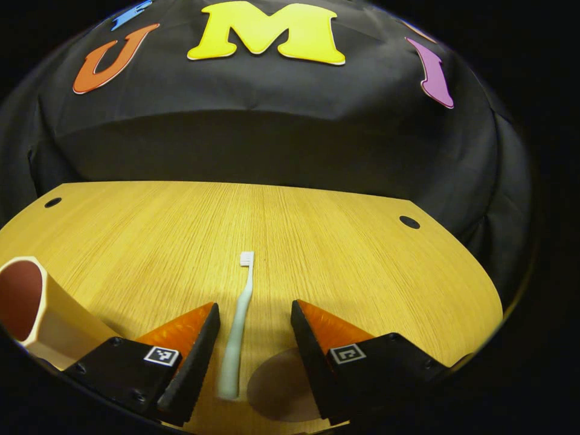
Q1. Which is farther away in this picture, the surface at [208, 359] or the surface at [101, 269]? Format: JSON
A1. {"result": "surface at [101, 269]"}

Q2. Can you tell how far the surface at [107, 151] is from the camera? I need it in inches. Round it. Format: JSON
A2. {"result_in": 12}

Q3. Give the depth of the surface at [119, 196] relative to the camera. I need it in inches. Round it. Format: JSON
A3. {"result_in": 12}

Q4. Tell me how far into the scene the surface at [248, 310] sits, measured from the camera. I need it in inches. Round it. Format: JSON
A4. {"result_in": 6}

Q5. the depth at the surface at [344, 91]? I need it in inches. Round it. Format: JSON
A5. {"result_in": 13}

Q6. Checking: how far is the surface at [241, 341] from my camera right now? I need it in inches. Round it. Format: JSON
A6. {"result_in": 5}

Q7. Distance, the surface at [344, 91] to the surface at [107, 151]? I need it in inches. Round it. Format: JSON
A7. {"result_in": 24}

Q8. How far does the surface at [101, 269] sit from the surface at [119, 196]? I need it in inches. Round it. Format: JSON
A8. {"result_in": 10}

